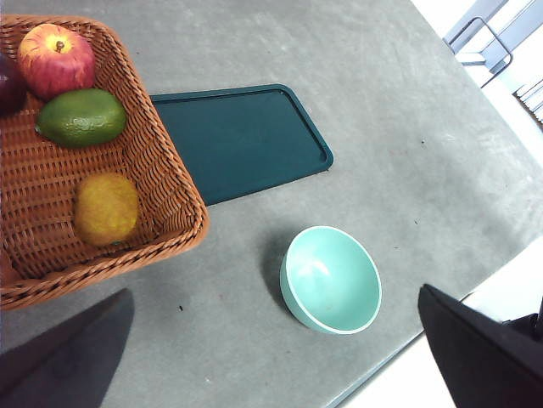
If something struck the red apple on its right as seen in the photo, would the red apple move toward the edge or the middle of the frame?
the edge
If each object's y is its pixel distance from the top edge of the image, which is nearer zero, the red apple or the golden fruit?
the red apple
